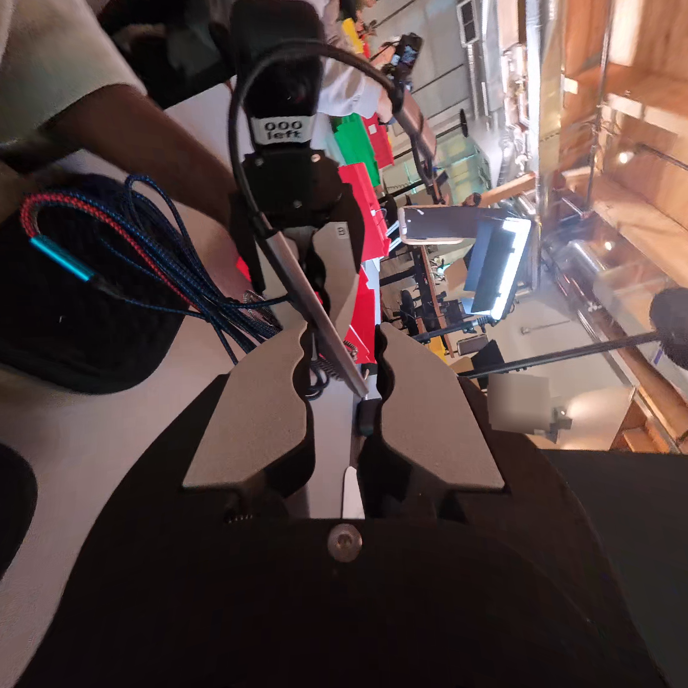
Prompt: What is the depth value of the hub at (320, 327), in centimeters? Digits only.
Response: 15.1

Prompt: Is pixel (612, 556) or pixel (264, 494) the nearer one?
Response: pixel (264, 494)

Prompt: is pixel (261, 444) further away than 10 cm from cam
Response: no

